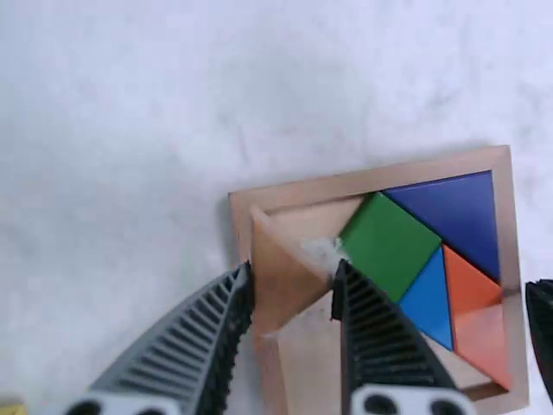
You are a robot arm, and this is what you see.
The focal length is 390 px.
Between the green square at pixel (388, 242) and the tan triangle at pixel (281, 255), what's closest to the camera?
the tan triangle
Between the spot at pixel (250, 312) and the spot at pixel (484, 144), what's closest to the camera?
the spot at pixel (250, 312)
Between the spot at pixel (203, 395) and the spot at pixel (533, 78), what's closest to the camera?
the spot at pixel (203, 395)
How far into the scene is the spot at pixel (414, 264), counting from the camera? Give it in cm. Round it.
about 16 centimetres
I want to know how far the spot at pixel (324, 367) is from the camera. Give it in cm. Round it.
about 17 centimetres
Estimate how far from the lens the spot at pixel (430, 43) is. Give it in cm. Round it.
about 16 centimetres
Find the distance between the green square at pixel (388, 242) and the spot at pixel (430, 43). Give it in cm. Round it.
about 8 centimetres
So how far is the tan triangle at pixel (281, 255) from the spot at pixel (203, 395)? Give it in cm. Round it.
about 5 centimetres
